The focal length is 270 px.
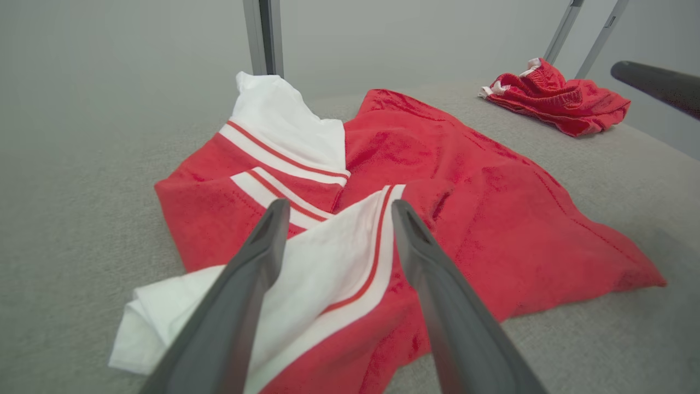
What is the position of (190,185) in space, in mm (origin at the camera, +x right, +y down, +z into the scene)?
(-95, -1, 158)

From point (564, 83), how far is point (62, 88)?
826mm

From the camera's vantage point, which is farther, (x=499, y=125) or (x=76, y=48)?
(x=76, y=48)

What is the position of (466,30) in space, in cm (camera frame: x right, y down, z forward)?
(34.6, -46.2, 77.7)

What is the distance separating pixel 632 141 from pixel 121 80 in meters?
0.84

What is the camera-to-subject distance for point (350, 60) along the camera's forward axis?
682 mm

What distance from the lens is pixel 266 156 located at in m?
0.20

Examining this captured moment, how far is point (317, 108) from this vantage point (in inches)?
13.54

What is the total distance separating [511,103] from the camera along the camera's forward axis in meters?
0.37

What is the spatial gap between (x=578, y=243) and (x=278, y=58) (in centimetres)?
62.7

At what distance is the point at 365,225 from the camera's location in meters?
0.15

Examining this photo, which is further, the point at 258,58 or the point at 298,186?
the point at 258,58

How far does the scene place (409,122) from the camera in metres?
0.30

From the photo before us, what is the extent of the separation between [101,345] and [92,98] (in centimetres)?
55.8

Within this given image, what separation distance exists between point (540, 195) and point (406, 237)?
0.19 meters

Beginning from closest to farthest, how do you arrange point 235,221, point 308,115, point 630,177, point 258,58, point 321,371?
point 321,371 → point 235,221 → point 308,115 → point 630,177 → point 258,58

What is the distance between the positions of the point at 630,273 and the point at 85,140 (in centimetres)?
49.9

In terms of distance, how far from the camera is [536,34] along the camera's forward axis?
2.951 ft

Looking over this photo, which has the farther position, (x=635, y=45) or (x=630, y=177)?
(x=635, y=45)

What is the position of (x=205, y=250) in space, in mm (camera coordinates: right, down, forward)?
(-80, 35, 147)

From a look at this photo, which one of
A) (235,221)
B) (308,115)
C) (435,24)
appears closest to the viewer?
(235,221)

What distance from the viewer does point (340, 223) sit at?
140mm

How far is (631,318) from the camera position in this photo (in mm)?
169
